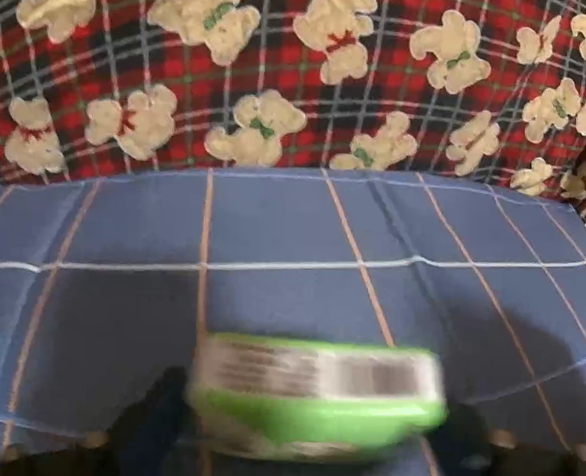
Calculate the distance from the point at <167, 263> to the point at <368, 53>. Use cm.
20 cm
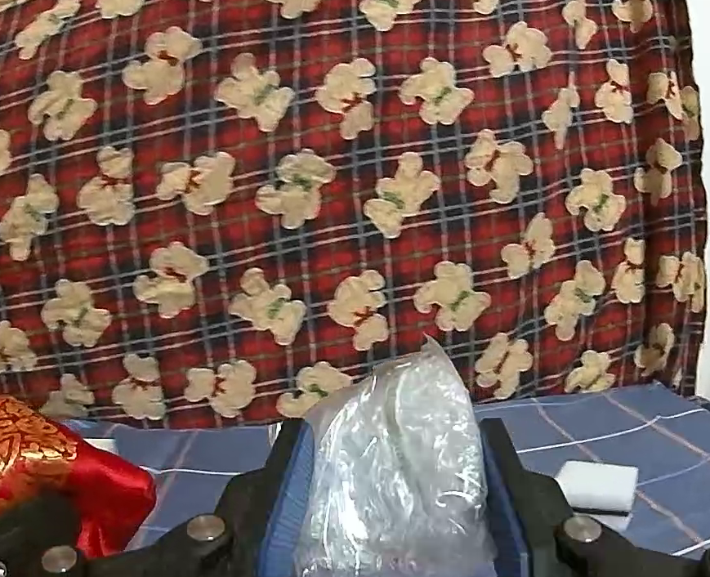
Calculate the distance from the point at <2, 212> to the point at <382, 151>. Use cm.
40 cm
